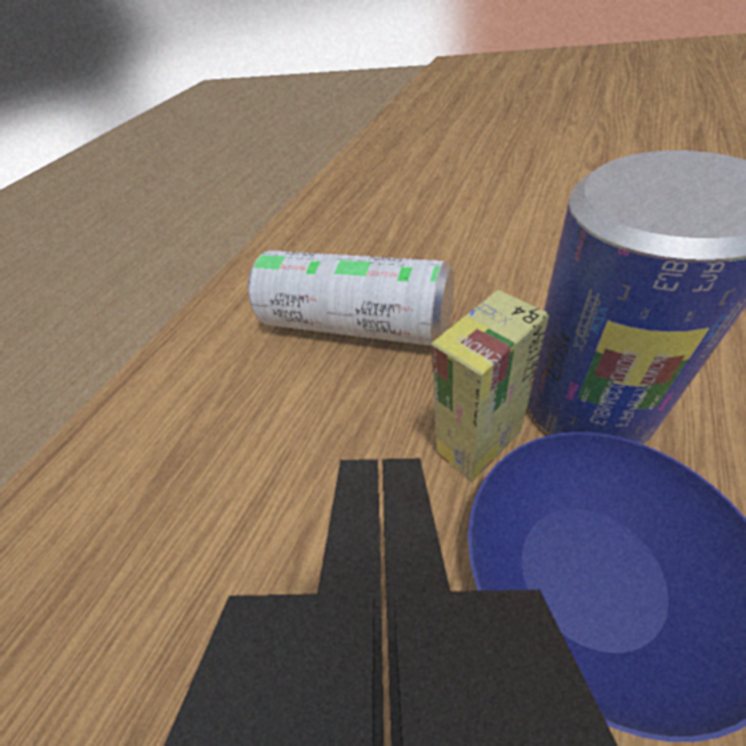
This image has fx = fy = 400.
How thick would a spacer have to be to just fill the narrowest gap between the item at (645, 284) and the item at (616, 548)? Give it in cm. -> Roughly 0.6 centimetres.
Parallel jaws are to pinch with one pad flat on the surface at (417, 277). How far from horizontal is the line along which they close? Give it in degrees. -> Roughly 74 deg.
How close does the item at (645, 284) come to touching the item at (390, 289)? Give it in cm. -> Roughly 5.5 centimetres.
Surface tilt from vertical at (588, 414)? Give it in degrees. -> Roughly 0 deg.
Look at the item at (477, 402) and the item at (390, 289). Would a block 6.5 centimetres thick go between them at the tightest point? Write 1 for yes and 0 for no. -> 0
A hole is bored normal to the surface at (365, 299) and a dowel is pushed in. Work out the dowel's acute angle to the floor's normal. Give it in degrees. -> Roughly 51 deg.
